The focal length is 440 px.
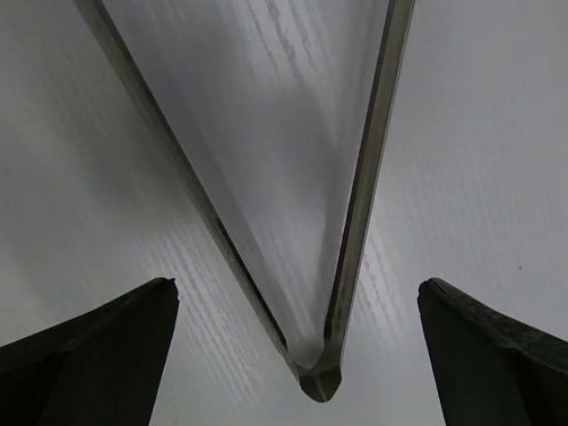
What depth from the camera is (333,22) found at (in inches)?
6.53

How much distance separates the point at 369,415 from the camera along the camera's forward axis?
0.232m

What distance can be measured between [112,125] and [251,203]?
0.059 metres

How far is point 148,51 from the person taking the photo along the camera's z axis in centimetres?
16.1

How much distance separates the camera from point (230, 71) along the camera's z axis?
167 mm

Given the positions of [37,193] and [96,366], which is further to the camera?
[37,193]

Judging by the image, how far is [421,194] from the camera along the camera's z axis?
19.3 centimetres

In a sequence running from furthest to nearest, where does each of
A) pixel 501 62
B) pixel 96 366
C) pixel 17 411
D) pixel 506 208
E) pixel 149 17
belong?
pixel 506 208 > pixel 501 62 > pixel 149 17 > pixel 96 366 > pixel 17 411

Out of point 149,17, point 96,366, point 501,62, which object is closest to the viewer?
point 96,366

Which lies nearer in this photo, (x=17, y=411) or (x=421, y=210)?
(x=17, y=411)

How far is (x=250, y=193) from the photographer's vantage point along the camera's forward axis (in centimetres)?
18.2

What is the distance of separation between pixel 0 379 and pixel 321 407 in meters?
0.183

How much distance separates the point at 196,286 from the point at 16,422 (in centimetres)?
11.9

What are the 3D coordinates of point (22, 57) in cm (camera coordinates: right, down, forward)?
(-8.7, -5.2, 15.6)

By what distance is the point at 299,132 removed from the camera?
177 mm

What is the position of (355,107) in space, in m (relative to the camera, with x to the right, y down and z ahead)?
(0.029, -0.042, 0.177)

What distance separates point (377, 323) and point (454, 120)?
0.332 ft

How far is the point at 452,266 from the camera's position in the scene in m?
0.208

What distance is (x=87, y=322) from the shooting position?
0.344 ft

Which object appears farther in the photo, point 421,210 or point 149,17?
point 421,210

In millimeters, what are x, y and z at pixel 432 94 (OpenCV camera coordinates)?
(61, -48, 180)

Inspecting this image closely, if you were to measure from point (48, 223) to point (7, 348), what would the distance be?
9.3cm

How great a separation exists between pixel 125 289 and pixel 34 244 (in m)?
0.038
